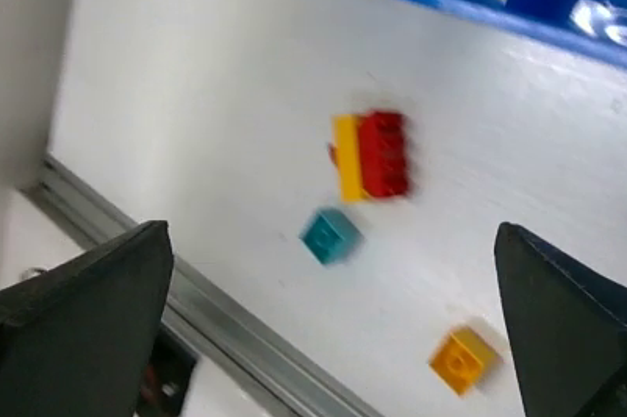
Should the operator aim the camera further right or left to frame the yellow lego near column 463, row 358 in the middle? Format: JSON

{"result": "right"}

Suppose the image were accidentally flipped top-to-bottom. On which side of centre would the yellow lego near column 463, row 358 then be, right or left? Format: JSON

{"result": "right"}

